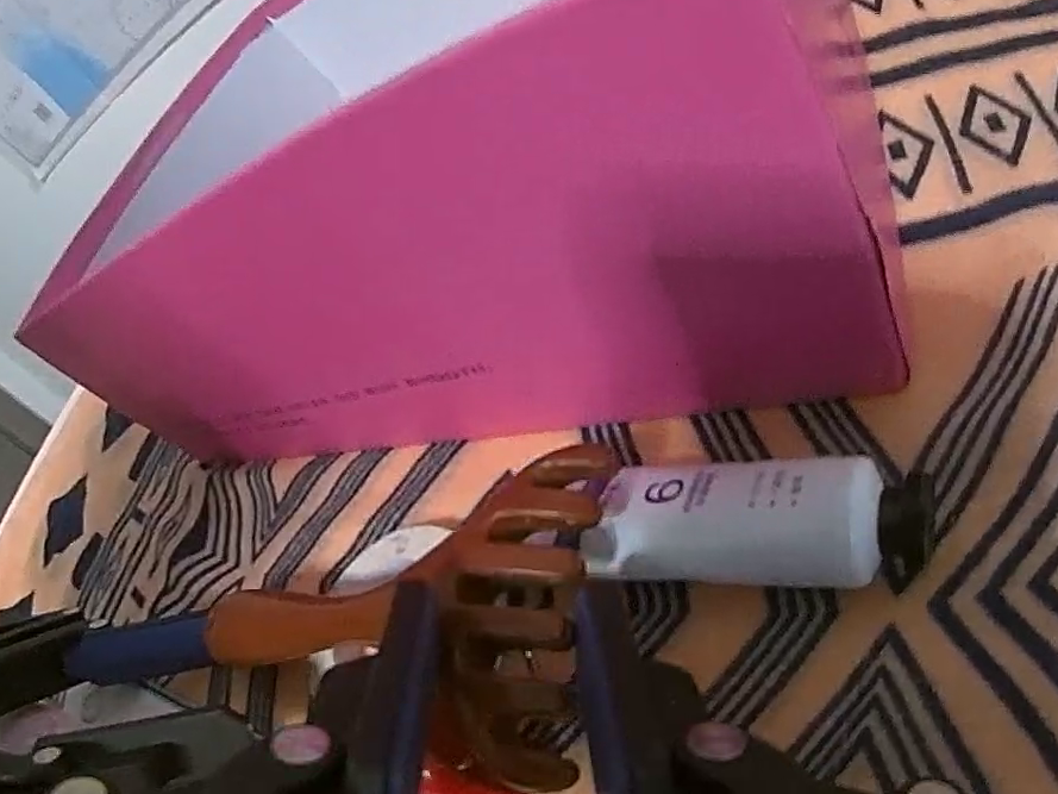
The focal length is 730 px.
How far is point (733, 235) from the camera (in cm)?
11.9
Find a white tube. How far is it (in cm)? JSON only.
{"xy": [772, 520], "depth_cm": 12.3}
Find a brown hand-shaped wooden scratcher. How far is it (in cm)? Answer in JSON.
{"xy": [502, 591], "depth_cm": 12.7}
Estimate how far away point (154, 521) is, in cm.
31.1
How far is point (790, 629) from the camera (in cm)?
12.9
